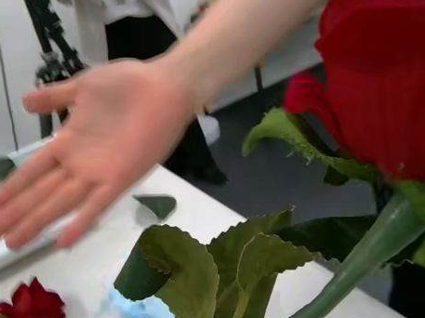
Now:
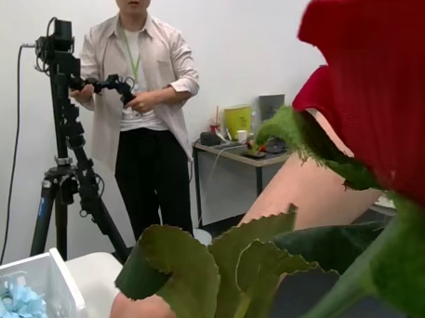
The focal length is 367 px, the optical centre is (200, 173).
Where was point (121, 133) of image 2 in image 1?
[106, 27]
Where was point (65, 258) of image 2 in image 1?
hidden
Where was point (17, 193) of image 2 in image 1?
[21, 107]
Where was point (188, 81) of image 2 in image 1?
out of view
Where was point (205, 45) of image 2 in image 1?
out of view
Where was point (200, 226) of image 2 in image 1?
[205, 113]
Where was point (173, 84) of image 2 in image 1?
out of view
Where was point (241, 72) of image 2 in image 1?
out of view
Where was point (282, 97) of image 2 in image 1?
out of view
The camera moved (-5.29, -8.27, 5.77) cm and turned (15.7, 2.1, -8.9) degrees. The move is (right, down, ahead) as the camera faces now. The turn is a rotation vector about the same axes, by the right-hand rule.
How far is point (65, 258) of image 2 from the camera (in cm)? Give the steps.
In image 1: hidden, so can't triangulate
Depth ≈ 134.7 cm
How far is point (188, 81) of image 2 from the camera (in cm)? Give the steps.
In image 1: out of view, so can't triangulate
Depth ≈ 168.4 cm
